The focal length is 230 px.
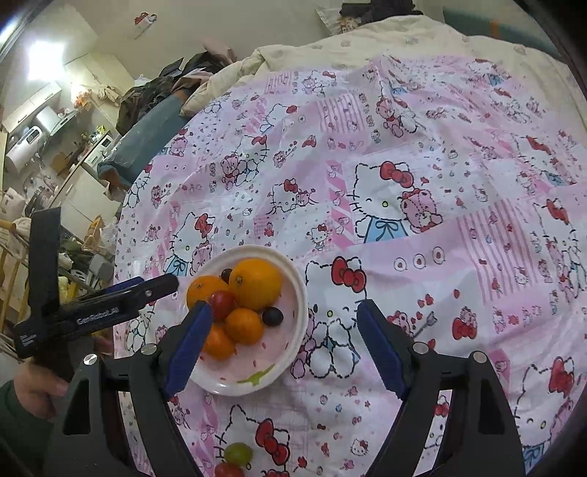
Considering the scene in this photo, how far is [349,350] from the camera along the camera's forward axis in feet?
0.649

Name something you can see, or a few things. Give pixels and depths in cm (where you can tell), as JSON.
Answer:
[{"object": "green grape", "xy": [239, 453]}, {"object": "plate", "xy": [299, 294], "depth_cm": 24.5}, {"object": "blue cushion", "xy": [147, 136], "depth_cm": 50.1}, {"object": "red tomato", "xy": [228, 470]}, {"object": "beige duvet", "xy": [367, 40]}]

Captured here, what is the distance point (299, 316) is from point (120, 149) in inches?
22.06

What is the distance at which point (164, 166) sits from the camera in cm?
47.5

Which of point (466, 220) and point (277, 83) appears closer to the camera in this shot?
point (466, 220)

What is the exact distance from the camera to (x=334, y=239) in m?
0.270

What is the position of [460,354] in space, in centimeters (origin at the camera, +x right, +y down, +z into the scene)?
(16.4, 10.3, 14.4)

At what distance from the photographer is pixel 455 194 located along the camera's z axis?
20.0 centimetres

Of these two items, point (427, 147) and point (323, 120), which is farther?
point (323, 120)

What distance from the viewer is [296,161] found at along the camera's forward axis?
1.133 ft

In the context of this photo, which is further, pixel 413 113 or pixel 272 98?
pixel 272 98

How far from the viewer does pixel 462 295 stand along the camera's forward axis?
0.163 meters

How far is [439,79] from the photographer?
319 mm

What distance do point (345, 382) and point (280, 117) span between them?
52.1 cm

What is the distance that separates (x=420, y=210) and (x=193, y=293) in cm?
29.4

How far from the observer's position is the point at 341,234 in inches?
10.58

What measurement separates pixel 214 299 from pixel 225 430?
0.556 feet

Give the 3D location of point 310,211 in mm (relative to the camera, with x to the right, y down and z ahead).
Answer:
(36, -46, 314)
